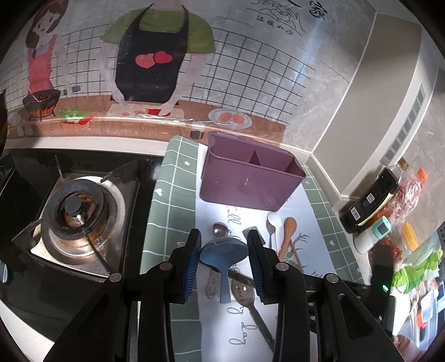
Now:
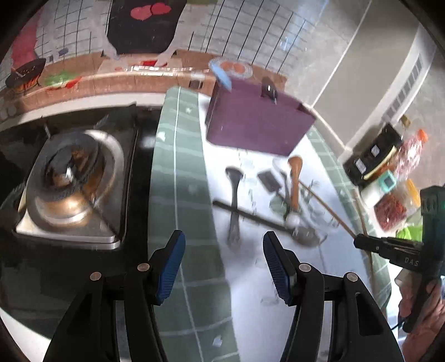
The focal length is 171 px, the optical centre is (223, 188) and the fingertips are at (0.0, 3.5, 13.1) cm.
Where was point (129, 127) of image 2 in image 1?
[132, 180]
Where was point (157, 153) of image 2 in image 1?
[154, 207]
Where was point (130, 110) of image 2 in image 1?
[133, 166]
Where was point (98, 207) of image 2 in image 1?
[101, 250]
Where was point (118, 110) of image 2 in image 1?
[122, 166]
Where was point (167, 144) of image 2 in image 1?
[163, 199]
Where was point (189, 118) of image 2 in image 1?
[186, 172]
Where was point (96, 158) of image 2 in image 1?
[102, 208]
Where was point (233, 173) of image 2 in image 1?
[219, 229]
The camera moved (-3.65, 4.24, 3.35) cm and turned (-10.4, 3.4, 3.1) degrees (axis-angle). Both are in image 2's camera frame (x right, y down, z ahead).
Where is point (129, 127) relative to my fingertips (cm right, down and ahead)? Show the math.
In image 1: (132, 180)
Lens distortion: too large to triangulate
Depth ≈ 24.0 cm
Right of the camera ≈ -15.4 cm
Down from the camera ≈ -10.0 cm
Offset = (right, down, depth) - fingertips = (-15.4, -10.0, 24.0) - (0.0, 3.5, 13.1) = (-15.4, -13.5, 10.9) cm
Would the fingertips close on that exact spot? no
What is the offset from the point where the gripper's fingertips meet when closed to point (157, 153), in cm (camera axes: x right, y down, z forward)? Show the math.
In image 1: (154, 207)
Lens distortion: too large to triangulate
Depth ≈ 22.7 cm
Right of the camera ≈ -9.3 cm
Down from the camera ≈ -5.0 cm
Offset = (right, down, depth) - fingertips = (-9.3, -5.0, 22.7) - (0.0, 3.5, 13.1) = (-9.3, -8.5, 9.6) cm
Would the fingertips close on that exact spot? no
